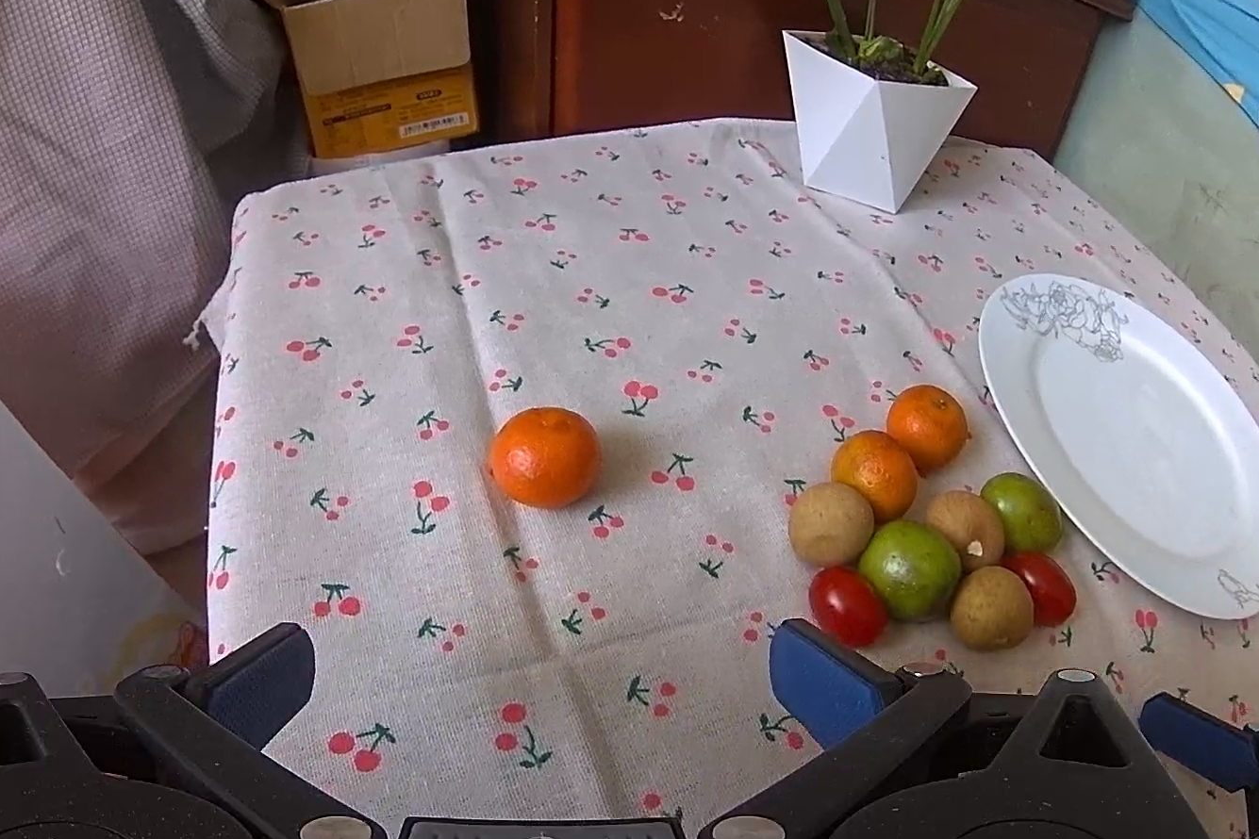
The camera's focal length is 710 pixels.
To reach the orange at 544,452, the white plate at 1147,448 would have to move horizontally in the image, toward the left.
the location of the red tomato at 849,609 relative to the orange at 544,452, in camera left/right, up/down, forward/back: 3.4 in to the right, 1.8 in down and 0.8 in back
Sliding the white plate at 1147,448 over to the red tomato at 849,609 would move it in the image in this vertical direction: down.
